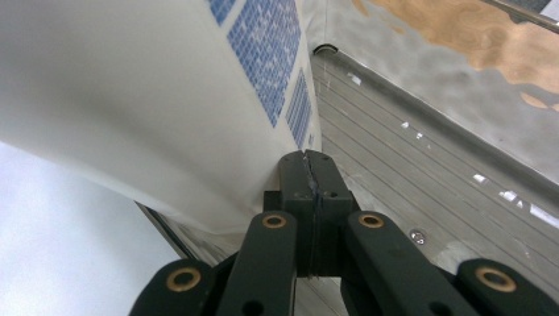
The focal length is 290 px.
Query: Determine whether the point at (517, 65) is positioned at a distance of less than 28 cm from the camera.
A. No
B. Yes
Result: B
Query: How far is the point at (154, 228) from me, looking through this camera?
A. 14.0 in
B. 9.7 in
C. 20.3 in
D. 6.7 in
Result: D
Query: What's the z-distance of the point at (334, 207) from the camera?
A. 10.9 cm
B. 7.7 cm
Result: B
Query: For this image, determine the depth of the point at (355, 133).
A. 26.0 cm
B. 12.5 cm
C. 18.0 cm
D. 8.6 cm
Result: C
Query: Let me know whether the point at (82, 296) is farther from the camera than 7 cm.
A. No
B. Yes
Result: B
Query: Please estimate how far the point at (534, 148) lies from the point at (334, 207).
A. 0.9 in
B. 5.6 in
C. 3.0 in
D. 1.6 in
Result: B
